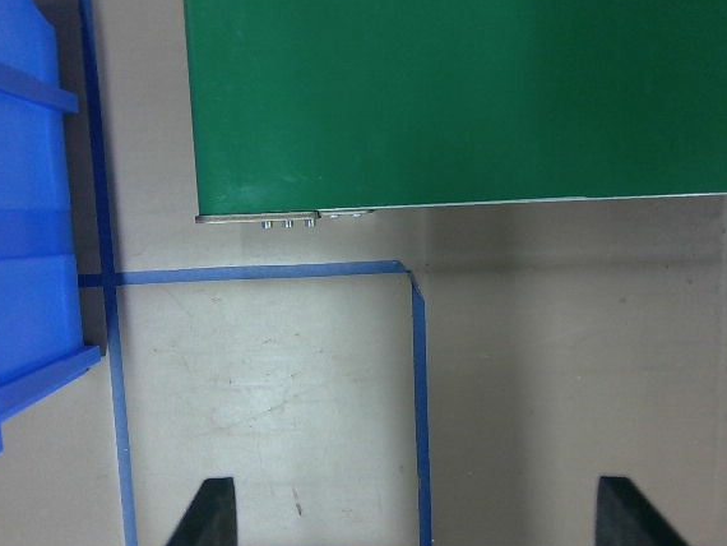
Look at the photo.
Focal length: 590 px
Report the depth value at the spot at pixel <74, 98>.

0.441 metres

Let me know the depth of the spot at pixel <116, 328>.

0.468 metres

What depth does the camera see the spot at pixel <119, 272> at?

0.463 metres

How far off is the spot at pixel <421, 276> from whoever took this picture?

0.460 metres

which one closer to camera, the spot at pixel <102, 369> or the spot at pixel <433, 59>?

the spot at pixel <433, 59>

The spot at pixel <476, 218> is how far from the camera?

0.454 metres

